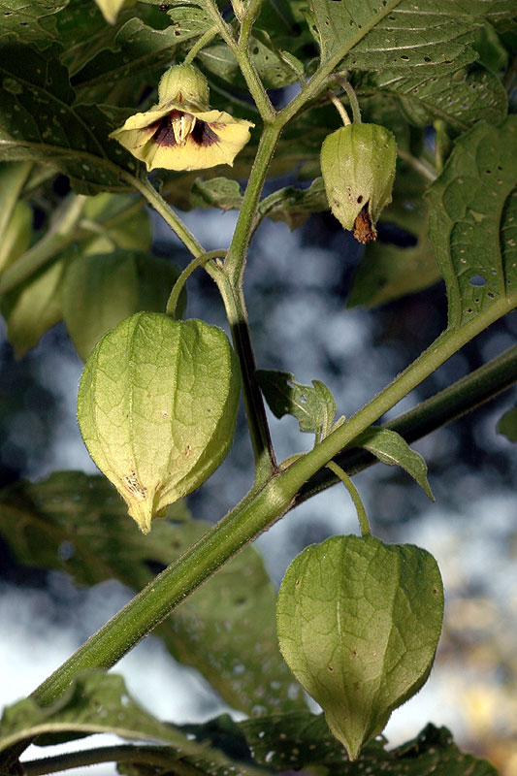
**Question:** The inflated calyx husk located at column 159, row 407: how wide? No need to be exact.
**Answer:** about 1 inch

